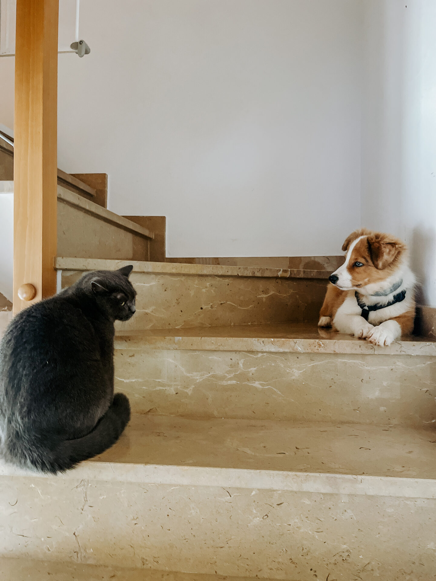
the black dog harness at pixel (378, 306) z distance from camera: 84 cm
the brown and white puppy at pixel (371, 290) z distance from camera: 86 cm
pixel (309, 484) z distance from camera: 56 cm
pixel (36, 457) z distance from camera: 55 cm
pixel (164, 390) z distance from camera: 76 cm
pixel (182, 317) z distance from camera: 89 cm
